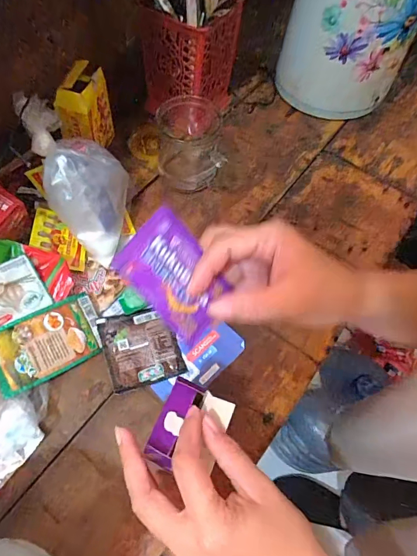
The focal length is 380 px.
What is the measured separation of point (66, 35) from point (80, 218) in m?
0.280

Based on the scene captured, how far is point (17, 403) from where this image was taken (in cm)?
33.1

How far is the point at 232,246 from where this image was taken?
0.810 ft

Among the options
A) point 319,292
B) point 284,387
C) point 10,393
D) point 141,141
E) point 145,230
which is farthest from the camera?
point 141,141

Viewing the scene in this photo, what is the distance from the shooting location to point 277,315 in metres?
0.249

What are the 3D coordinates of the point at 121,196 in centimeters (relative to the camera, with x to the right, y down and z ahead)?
(-9.6, -8.9, 40.9)

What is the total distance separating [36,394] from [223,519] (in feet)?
0.687

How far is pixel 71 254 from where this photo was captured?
40.3 cm

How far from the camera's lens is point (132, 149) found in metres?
0.513

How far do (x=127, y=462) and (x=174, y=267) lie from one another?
12.7cm

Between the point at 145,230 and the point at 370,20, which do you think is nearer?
the point at 145,230

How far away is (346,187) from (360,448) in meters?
0.307

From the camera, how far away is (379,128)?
0.551m

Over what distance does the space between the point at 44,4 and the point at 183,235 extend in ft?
1.359

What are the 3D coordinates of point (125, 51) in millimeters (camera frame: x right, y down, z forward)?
(-108, -294, 487)

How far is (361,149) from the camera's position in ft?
1.746

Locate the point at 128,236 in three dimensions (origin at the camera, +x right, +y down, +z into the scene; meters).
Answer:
(-0.095, -0.049, 0.444)

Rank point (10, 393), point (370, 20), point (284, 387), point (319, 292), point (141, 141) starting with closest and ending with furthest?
point (319, 292) < point (10, 393) < point (284, 387) < point (370, 20) < point (141, 141)

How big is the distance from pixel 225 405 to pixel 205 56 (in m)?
0.393

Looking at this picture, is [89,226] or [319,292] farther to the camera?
[89,226]

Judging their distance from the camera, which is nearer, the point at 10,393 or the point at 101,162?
the point at 10,393

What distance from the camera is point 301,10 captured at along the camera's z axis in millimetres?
528

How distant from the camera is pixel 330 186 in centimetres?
49.7
